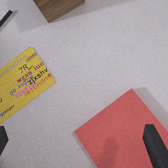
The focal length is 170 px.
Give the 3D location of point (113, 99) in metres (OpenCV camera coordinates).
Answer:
(0.029, 0.016, 0.171)

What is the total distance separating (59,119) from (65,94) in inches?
1.03

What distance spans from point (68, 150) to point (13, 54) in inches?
4.84

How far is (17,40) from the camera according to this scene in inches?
8.12

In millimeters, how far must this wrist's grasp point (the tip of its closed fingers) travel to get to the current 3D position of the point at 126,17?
137

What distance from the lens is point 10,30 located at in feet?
0.692

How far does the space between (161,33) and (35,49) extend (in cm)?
14.0

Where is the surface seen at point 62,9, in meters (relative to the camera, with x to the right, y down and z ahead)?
(-0.024, -0.083, 0.193)

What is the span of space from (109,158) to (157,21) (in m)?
0.148

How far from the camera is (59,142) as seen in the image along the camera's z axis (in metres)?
0.172

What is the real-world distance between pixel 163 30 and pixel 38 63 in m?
0.139

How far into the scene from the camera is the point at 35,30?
0.672 ft

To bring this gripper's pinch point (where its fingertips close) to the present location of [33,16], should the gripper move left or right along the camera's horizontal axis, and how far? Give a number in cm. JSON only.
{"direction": "left", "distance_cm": 5.5}

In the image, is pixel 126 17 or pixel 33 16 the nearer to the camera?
pixel 126 17

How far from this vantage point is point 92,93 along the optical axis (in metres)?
0.176

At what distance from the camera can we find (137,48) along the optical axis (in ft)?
0.583

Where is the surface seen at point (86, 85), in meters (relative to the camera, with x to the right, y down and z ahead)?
(0.002, 0.002, 0.179)

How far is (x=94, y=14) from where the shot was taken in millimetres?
195

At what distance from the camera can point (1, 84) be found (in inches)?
7.74

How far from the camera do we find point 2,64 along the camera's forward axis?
0.203 meters

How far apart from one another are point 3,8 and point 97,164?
0.701 feet
